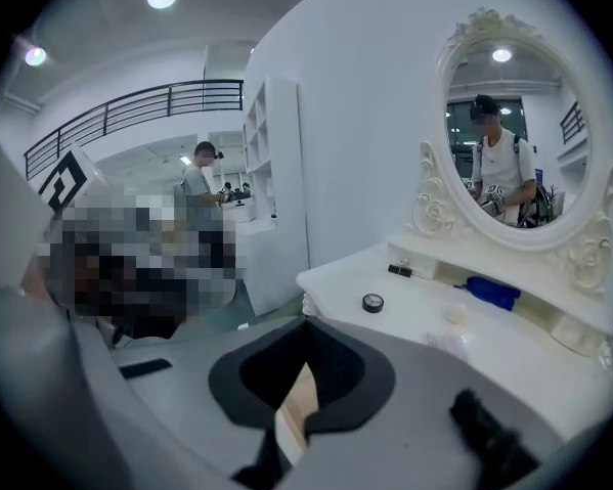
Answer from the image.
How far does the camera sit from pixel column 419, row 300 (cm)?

The range from the camera to pixel column 419, row 300 is 33.0 centimeters.

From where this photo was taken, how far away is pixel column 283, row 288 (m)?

The camera is separated from pixel column 283, row 288 by 1.378 meters.

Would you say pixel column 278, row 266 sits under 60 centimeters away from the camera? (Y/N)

N.

